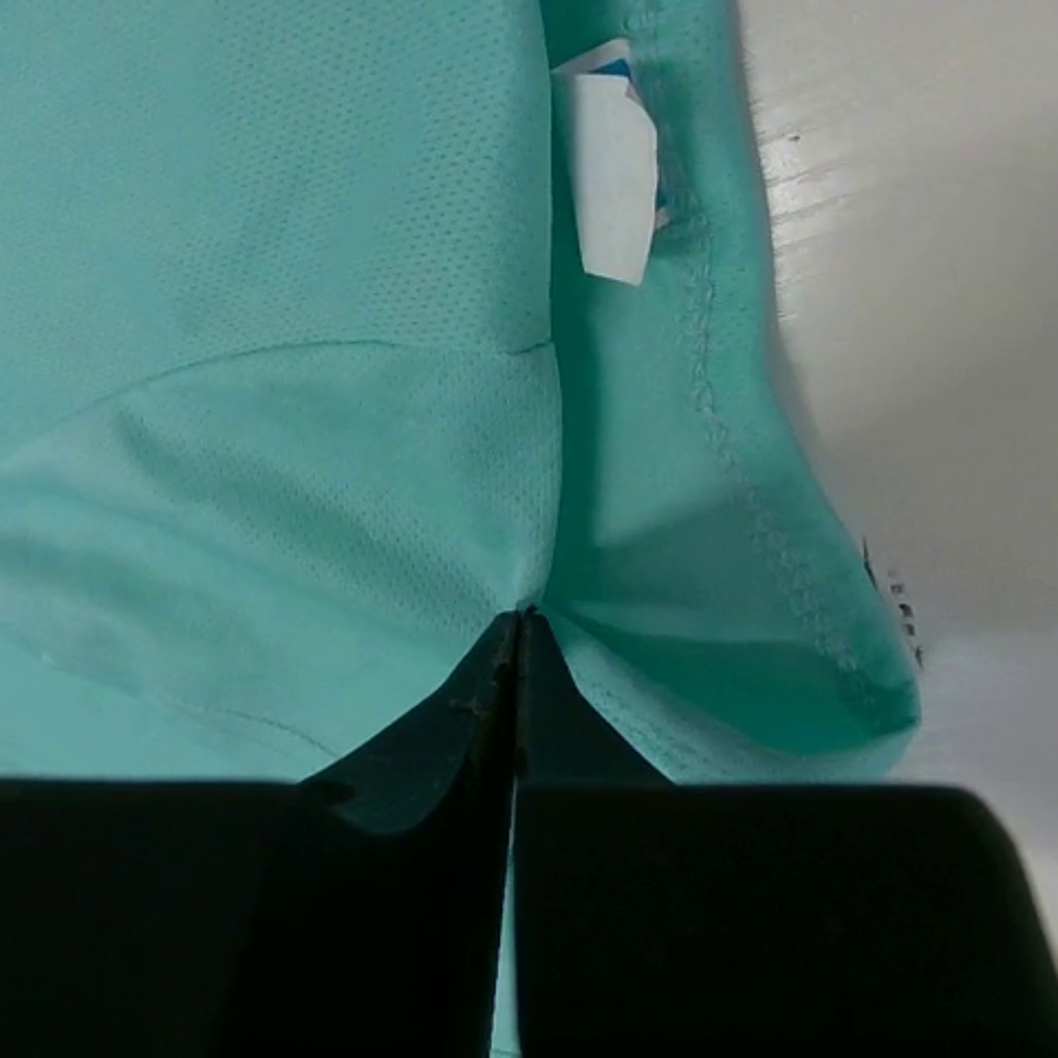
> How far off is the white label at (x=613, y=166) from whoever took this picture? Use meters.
0.119m
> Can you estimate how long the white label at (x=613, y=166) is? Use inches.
1.2in
